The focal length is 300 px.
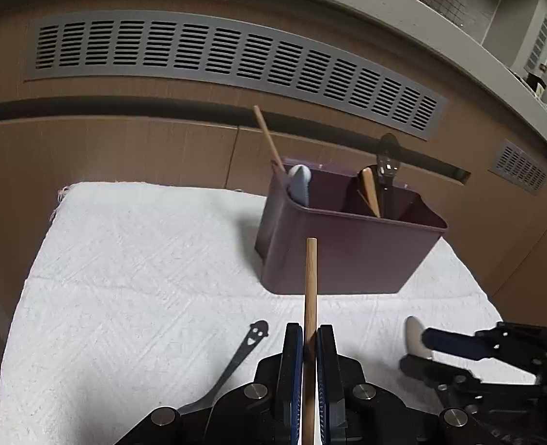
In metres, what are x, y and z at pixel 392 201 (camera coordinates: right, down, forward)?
(0.139, -0.027, 0.331)

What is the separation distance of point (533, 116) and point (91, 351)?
74.0 cm

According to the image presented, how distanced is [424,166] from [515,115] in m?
0.237

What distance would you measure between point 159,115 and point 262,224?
195 millimetres

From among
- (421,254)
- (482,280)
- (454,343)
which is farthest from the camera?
(482,280)

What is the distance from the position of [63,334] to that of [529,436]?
32.6 cm

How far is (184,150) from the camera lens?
1.211 feet

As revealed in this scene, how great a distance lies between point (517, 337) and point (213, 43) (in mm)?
405

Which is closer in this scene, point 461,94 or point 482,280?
point 461,94

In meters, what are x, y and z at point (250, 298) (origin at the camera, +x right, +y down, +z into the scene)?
(-0.022, 0.072, 0.276)

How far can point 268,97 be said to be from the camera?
1.142ft

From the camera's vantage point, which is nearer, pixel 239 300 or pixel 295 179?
pixel 295 179

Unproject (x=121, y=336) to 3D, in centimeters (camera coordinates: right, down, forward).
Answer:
(-12.6, 8.7, 20.7)

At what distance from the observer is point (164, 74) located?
0.301m

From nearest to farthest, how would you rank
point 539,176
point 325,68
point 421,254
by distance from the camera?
point 421,254 → point 325,68 → point 539,176

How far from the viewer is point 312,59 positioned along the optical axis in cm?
32.4

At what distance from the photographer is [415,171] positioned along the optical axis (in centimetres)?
46.0

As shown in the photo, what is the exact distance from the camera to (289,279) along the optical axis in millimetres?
278

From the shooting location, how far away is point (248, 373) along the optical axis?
8.38 inches

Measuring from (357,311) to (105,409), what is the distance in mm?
256

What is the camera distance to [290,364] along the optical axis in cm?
8.5

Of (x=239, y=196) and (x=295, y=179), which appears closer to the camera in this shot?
(x=295, y=179)

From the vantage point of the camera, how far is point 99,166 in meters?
0.349
